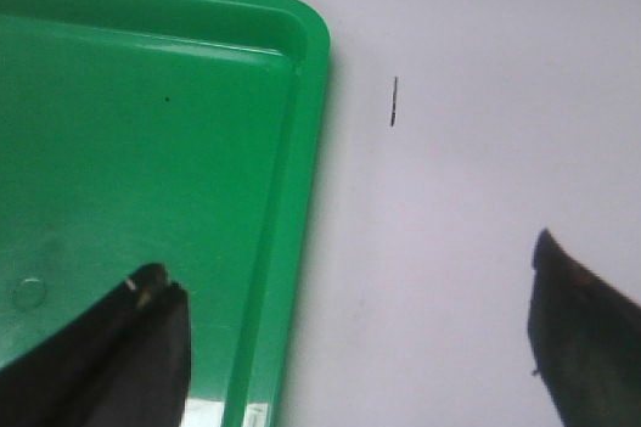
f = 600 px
[INFO] range to the green tray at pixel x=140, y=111 from gripper tips: 10.9 inches
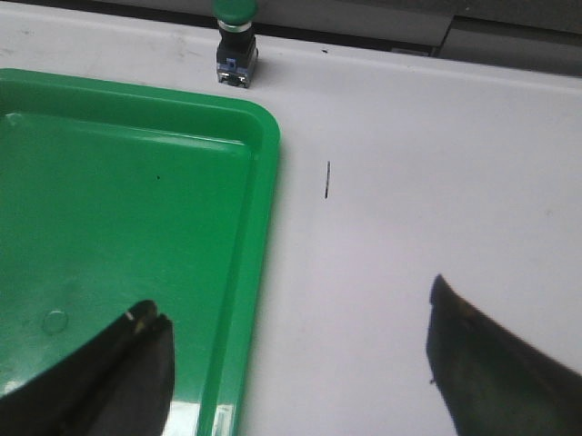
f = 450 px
[INFO] range to the green button from gripper tips: 12.4 inches
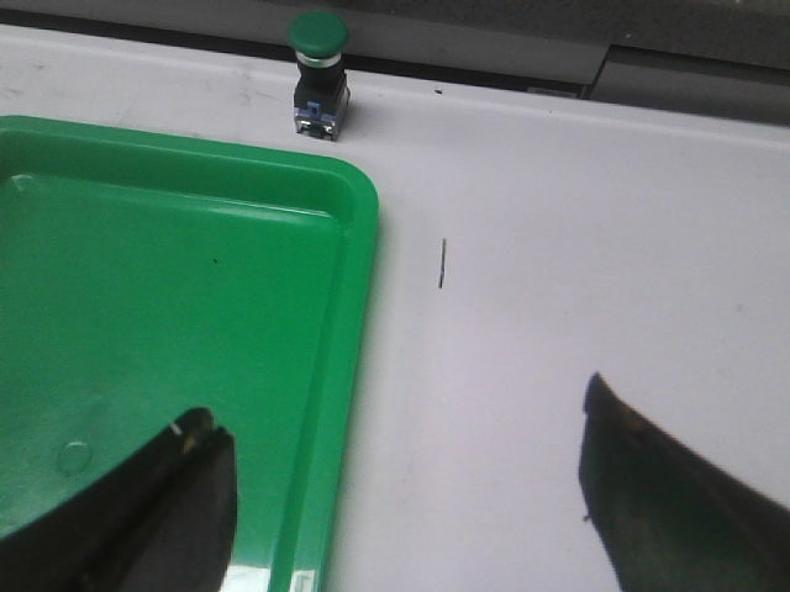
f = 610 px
[INFO] range to the green button from gripper tips: 12.7 inches
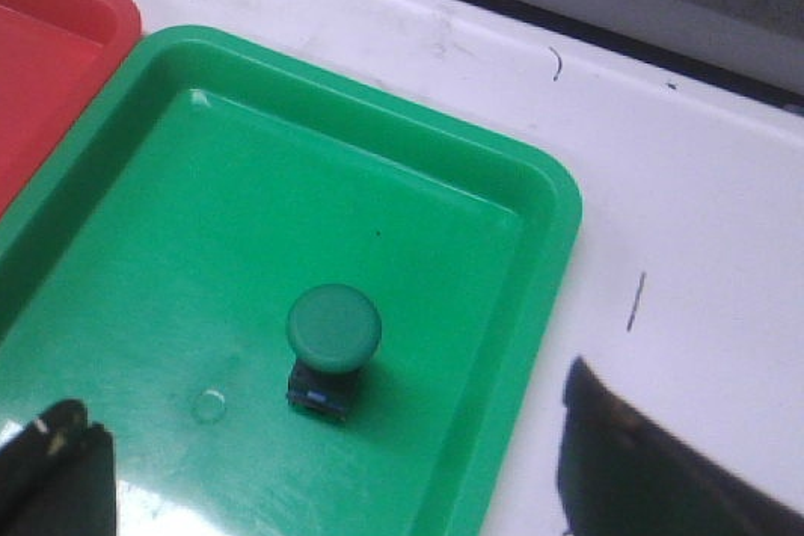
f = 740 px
[INFO] range to the green tray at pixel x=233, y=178 from gripper tips: 12.2 inches
